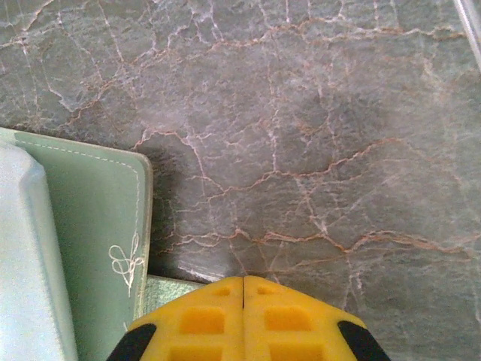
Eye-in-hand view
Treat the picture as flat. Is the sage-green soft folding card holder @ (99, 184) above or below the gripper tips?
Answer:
Above.
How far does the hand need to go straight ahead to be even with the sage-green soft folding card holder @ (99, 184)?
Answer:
~0.033 m.
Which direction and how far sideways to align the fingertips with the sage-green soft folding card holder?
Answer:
0.056 m left.
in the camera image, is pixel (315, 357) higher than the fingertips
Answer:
No.
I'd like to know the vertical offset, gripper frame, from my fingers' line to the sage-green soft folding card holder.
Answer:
0.020 m up.
